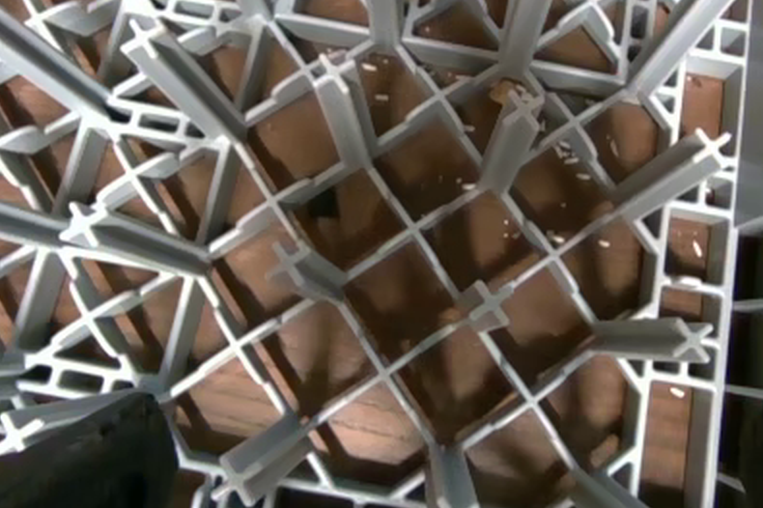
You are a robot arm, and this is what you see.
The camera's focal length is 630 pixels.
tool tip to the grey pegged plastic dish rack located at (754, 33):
9 inches
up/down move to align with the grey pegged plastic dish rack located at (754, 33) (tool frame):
up 1 inch
